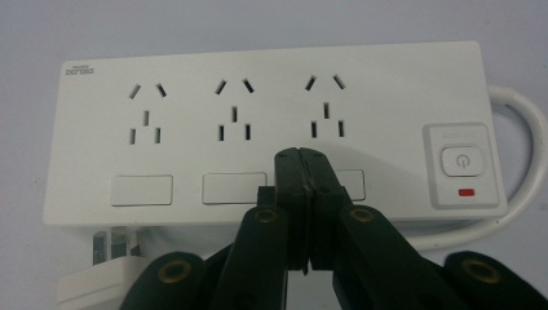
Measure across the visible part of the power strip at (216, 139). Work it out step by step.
Actual span: about 20.9 cm
Endpoints: (53, 145), (492, 129)
Apparent span = sqrt((492 - 53)^2 + (145 - 129)^2) = 439 px
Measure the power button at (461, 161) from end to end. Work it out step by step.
Actual span: about 1.8 cm
Endpoints: (441, 161), (482, 161)
Apparent span = 482 - 441 = 41 px
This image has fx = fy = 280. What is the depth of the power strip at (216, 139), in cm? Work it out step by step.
Distance from the camera = focal length * actual span / apparent span = 280 * 20.9 / 439 = 13.3 cm
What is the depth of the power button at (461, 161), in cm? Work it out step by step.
Distance from the camera = focal length * actual span / apparent span = 280 * 1.8 / 41 = 12.3 cm
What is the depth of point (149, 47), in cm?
17.3
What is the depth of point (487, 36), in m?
0.159
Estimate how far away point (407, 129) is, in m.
0.127
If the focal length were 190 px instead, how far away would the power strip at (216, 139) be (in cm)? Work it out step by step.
Distance from the camera = focal length * actual span / apparent span = 190 * 20.9 / 439 = 9.0 cm
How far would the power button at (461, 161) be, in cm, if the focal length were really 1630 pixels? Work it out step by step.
Distance from the camera = focal length * actual span / apparent span = 1630 * 1.8 / 41 = 71.6 cm
